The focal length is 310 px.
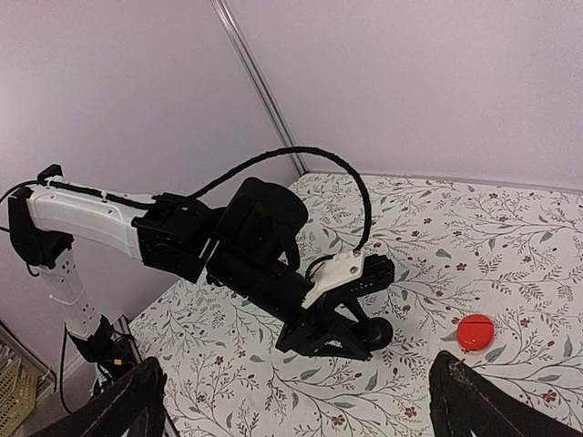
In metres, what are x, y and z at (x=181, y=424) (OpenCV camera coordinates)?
(-0.174, 0.326, 0.390)

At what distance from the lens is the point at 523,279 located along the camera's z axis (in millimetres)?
348

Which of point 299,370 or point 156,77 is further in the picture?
point 156,77

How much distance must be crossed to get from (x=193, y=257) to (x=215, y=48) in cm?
75.7

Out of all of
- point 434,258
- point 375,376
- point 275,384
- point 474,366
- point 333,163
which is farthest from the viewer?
point 333,163

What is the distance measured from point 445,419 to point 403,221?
53.5cm

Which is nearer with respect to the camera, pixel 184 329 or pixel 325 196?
pixel 184 329

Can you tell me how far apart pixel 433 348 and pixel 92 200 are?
1.462 feet

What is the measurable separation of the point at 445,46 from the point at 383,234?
1.247ft

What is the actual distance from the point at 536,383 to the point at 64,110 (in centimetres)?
100.2

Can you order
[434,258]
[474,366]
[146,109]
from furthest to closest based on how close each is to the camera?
[146,109]
[434,258]
[474,366]

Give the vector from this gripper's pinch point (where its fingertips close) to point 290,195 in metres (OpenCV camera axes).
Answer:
(-0.004, -0.073, 0.211)

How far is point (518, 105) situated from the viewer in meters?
0.428

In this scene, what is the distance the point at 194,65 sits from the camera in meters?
0.782

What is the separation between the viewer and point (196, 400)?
42.6 centimetres

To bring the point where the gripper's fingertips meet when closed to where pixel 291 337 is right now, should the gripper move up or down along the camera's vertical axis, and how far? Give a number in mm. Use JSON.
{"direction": "down", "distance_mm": 72}

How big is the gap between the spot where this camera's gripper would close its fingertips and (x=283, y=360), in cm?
37.9

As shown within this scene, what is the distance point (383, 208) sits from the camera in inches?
25.51

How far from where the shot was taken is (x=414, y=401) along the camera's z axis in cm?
29.8

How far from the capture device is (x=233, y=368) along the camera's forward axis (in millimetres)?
458

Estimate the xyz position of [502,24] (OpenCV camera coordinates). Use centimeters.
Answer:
(34.5, -31.7, 36.1)

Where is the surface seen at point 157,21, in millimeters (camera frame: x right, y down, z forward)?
(-374, -540, 686)

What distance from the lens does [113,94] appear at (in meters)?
0.659

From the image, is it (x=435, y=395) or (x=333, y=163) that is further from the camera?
(x=333, y=163)

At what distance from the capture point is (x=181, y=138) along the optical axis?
79.7 cm

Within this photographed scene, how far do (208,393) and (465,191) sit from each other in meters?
0.606

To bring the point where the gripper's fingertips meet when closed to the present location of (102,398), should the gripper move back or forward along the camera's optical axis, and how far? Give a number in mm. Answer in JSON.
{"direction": "back", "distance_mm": 30}
